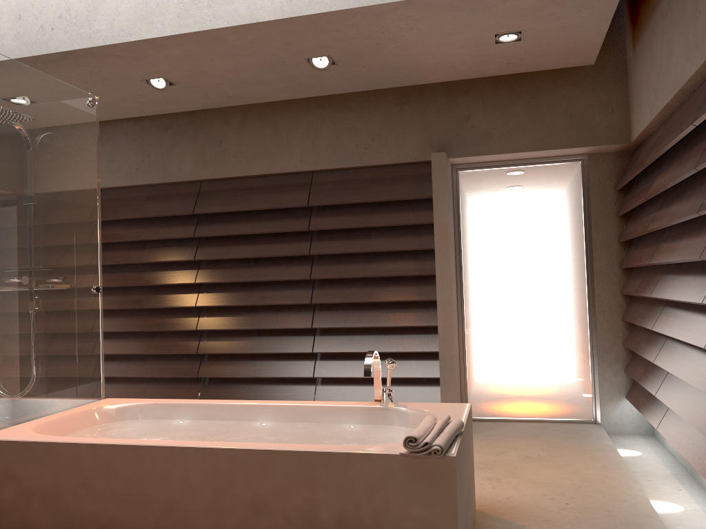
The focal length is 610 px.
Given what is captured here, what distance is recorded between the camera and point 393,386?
4598 millimetres

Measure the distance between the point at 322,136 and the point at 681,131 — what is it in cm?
270

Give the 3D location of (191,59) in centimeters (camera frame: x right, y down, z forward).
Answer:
(-99, -126, 375)

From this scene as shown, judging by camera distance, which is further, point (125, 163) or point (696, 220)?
point (125, 163)

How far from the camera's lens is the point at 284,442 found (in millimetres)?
2633

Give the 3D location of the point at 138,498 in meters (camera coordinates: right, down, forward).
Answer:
(-0.82, 0.90, 2.34)

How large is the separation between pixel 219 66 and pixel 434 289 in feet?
7.02

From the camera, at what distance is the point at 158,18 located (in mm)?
3402

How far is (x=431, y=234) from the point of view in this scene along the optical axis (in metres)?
4.55

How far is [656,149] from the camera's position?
334cm

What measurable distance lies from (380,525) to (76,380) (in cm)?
191

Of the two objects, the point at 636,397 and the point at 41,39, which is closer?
the point at 41,39

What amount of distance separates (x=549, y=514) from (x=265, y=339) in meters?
2.66

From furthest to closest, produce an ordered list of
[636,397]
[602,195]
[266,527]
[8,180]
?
[602,195] > [636,397] > [8,180] > [266,527]

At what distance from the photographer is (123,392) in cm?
512

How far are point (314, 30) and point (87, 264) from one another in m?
1.79

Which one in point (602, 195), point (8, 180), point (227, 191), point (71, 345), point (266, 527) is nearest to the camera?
point (266, 527)

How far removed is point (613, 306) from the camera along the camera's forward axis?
4484 millimetres

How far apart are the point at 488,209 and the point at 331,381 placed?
1803 millimetres

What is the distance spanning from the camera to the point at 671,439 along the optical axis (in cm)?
321

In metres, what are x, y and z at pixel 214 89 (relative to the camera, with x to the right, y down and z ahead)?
(-0.98, -1.24, 4.33)

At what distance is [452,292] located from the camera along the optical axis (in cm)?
441
